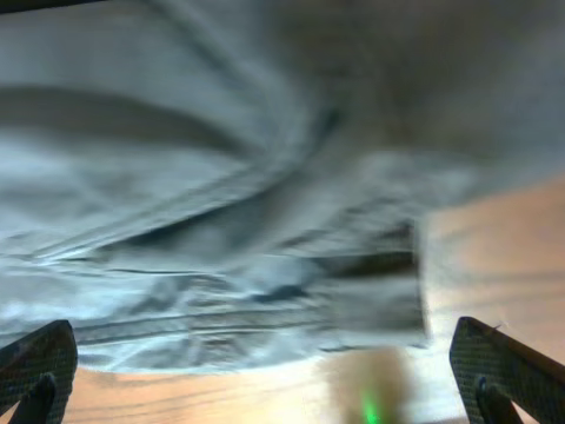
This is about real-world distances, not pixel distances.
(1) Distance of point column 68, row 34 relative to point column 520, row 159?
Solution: As the crow flies, point column 520, row 159 to point column 68, row 34 is 0.201 m.
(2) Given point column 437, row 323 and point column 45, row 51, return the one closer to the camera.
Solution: Measured from the camera, the closer of point column 437, row 323 and point column 45, row 51 is point column 45, row 51.
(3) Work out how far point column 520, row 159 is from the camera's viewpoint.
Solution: Point column 520, row 159 sits 0.176 m from the camera.
